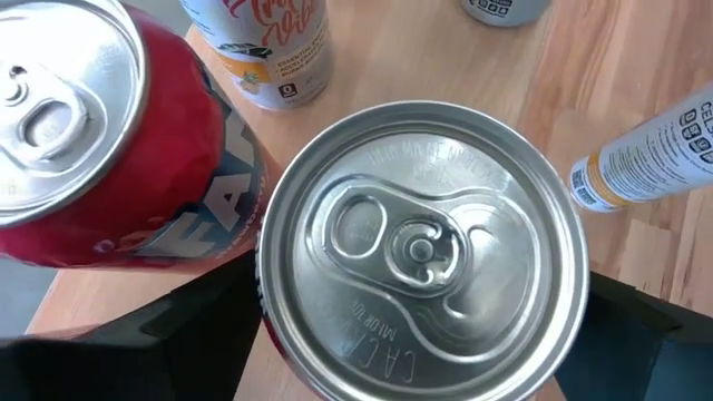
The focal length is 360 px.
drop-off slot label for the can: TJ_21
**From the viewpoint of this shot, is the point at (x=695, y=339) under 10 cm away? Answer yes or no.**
yes

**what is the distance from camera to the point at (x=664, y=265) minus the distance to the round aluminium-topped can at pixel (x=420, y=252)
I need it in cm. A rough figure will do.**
25

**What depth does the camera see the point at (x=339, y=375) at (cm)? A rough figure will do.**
7

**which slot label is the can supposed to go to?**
TJ_21

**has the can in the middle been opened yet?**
No, still sealed

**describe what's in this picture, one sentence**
A close view down onto several drink cans on a wooden surface, with dark gripper fingers on either side of the middle one.

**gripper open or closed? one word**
Open

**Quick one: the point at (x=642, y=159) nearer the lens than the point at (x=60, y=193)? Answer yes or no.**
no

